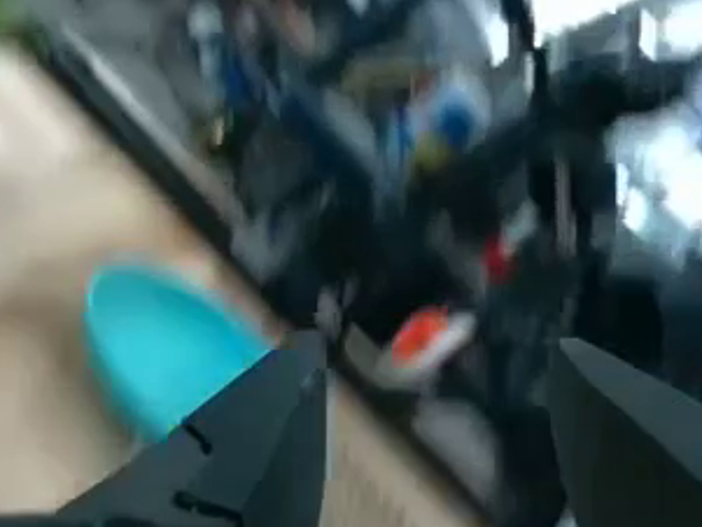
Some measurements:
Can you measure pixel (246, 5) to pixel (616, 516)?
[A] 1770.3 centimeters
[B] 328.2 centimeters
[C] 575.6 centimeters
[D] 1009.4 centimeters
[B]
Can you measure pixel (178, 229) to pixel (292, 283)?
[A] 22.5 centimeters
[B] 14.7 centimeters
[B]
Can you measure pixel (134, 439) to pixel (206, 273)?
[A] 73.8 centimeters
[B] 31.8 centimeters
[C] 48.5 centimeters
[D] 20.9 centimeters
[D]
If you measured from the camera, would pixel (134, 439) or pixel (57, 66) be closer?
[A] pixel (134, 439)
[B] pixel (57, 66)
[A]
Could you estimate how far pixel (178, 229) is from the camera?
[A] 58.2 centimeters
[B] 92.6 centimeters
[A]
